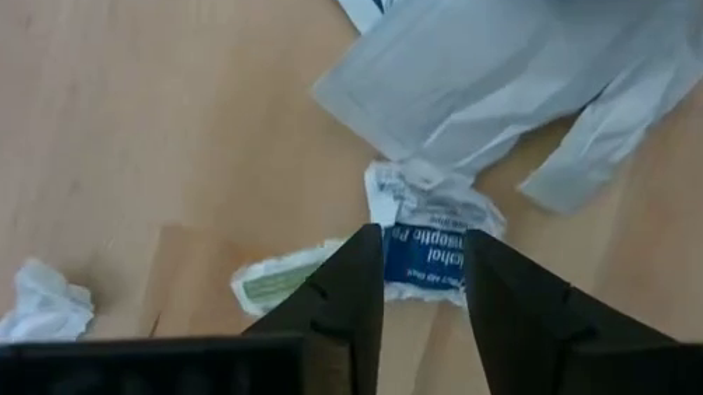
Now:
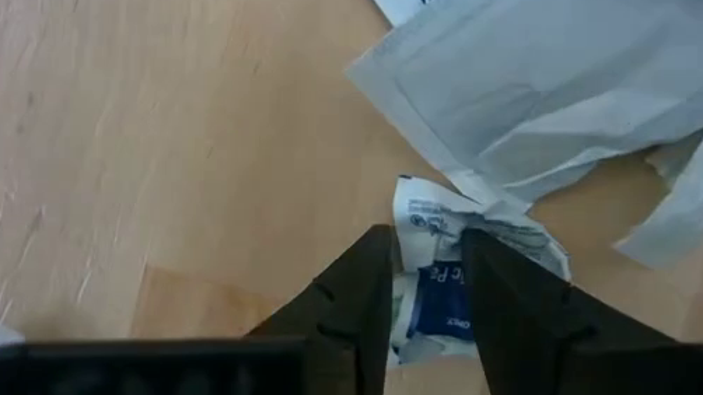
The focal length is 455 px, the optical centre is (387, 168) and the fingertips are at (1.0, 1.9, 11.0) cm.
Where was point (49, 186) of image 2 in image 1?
[84, 163]
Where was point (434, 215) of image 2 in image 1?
[394, 184]
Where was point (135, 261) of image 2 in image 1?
[153, 221]
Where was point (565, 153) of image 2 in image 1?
[490, 133]
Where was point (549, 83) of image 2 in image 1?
[465, 81]
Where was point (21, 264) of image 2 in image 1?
[63, 221]
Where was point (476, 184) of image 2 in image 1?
[425, 168]
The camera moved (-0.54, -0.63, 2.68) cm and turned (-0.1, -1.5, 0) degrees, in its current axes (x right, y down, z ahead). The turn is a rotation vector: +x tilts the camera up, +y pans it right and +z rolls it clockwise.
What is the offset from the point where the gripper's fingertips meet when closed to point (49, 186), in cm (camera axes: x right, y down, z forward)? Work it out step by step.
In image 1: (84, 163)
Lens distortion: small
With the camera's turn undone = (84, 163) rotated by (0.1, 1.5, 0) degrees = (101, 162)
Shift in x = 101 − 49 = 52 px
Pixels from centre = 101 − 387 = -286 px
Depth = (focal length × move right − pixels from centre × move ahead) ÷ shift = (455 × (-0.54) − (-286) × 2.68) ÷ 52 = (-245.7 − (-766.48)) ÷ 52 = 520.78 ÷ 52 = 10.0 cm
Right of the camera = (x − centre x) × depth ÷ focal length = (49 − 387) × 10.0 ÷ 455 = -7.4 cm
Down from the camera = (y − centre y) × depth ÷ focal length = (186 − 168) × 10.0 ÷ 455 = 0.4 cm
From the fingertips = (right, down, depth) − fingertips = (-7.4, 0.4, 10.0) − (1.0, 1.9, 11.0) = (-8.4, -1.5, -1.0) cm
Between the fingers? no
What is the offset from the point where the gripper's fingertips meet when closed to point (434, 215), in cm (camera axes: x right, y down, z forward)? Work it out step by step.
In image 1: (394, 184)
Lens distortion: small
With the camera's turn undone = (394, 184) rotated by (0.1, 1.5, 0) degrees = (406, 183)
Shift in y = 183 − 215 = -32 px
Pixels from centre = 183 − 168 = 15 px
Depth = (focal length × move down − pixels from centre × move ahead) ÷ shift = (455 × (-0.63) − 15 × 2.68) ÷ (-32) = (-286.65 − 40.2) ÷ (-32) = -326.85 ÷ (-32) = 10.2 cm
Right of the camera = (x − centre x) × depth ÷ focal length = (434 − 387) × 10.2 ÷ 455 = 1.1 cm
Down from the camera = (y − centre y) × depth ÷ focal length = (215 − 168) × 10.2 ÷ 455 = 1.1 cm
From the fingertips = (right, down, depth) − fingertips = (1.1, 1.1, 10.2) − (1.0, 1.9, 11.0) = (0.1, -0.8, -0.8) cm
Between the fingers? maybe
